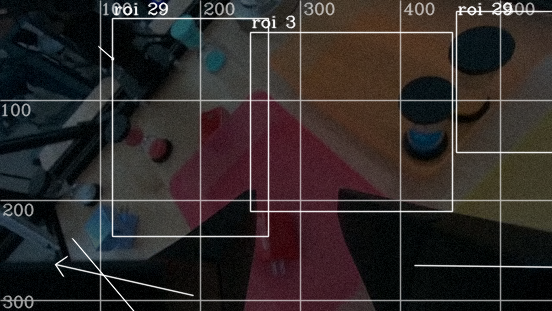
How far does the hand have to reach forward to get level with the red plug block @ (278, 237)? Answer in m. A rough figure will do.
0.17
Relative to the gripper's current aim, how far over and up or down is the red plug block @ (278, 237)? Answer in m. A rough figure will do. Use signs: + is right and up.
-0.01, -0.14
